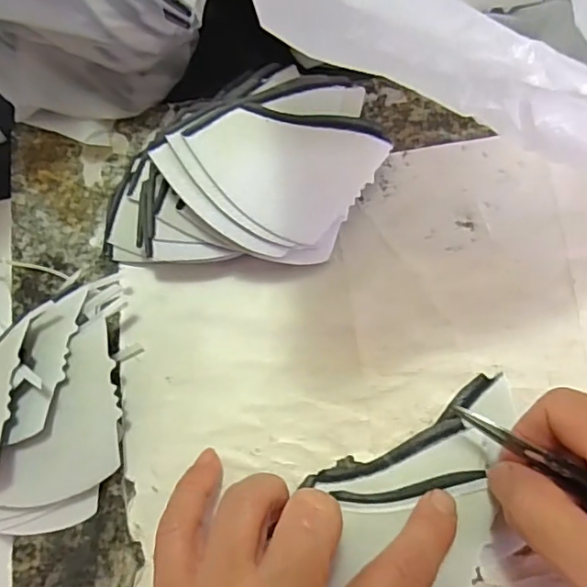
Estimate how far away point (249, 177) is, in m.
0.244
